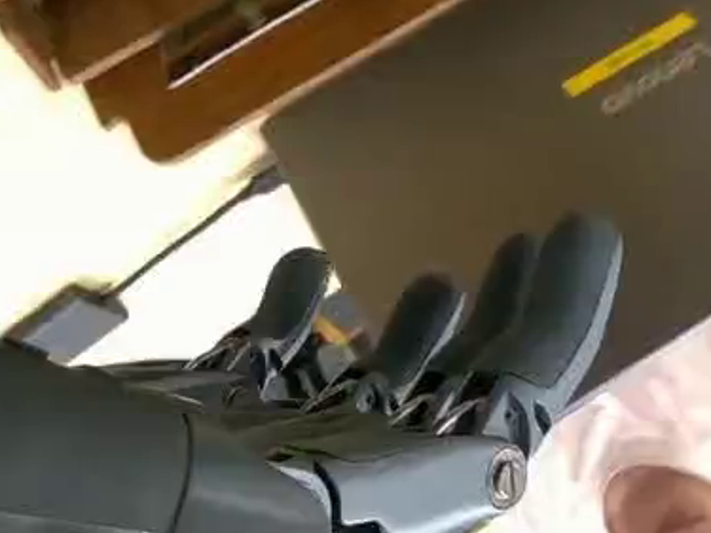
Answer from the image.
Input: dist the laptop at (704, 61) to point (704, 310)? Reply in plain English.
Output: The distance from the laptop at (704, 61) to point (704, 310) is 137 mm.
Input: Which object, the laptop at (704, 61) or point (302, 65), has more distance to the camera? Reply in plain English.
Output: Depth comparison of the laptop at (704, 61) and point (302, 65): the farther is the laptop at (704, 61).
Input: Is point (704, 310) more remote from the camera than point (146, 220)? (Y/N)
Output: N
Input: In terms of distance from the camera, does point (349, 91) exceed point (21, 302)? (Y/N)
Output: N
Input: Report the point-to-point distance between point (349, 91) and point (48, 249). Reply in plain English.
Output: distance from point (349, 91) to point (48, 249) is roughly 197 mm
